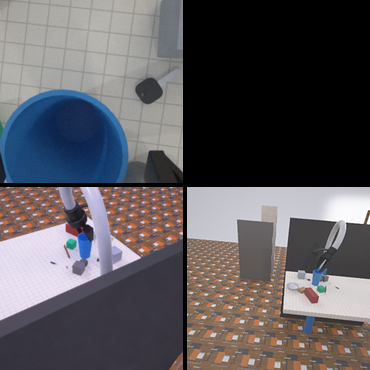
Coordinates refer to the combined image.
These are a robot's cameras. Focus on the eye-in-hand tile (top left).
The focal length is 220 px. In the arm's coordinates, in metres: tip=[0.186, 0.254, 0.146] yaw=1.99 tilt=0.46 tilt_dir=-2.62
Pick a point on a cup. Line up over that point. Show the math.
Cup: at (63, 145)
Going straight down, the gripper lands at: (84, 123)
Offset right in the image ≈ -0.018 m
Offset up in the image ≈ -0.018 m
Image right, in the arm's axes = (cos(yaw), sin(yaw)) = (cos(1.99), sin(1.99)) = (-0.407, 0.913)
Image up, in the arm's axes = (-sin(yaw), cos(yaw)) = (-0.913, -0.407)
Move = offset right * image right + offset up * image up = -0.018 * (-0.407, 0.913) + (-0.018) * (-0.913, -0.407) = (0.024, -0.009) m
Target = tip + move = (0.186, 0.254) + (0.024, -0.009) = (0.210, 0.245) m
Length of the move = sqrt(0.024^2 + (-0.009)^2) = 0.026 m
Lined up already (within 0.02 m)? 0.026 >= 0.02, so no
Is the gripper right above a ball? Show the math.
Ball: at (133, 178)
Going straight down, the gripper lands at: (84, 123)
Offset right in the image ≈ 0.043 m
Offset up in the image ≈ -0.041 m
Image right, in the arm's axes = (cos(yaw), sin(yaw)) = (cos(1.99), sin(1.99)) = (-0.407, 0.913)
Image up, in the arm's axes = (-sin(yaw), cos(yaw)) = (-0.913, -0.407)
Move = offset right * image right + offset up * image up = 0.043 * (-0.407, 0.913) + (-0.041) * (-0.913, -0.407) = (0.020, 0.056) m
Target = tip + move = (0.186, 0.254) + (0.020, 0.056) = (0.206, 0.310) m
Length of the move = sqrt(0.020^2 + 0.056^2) = 0.059 m
Lined up (within 0.02 m)? 0.059 >= 0.02, so no
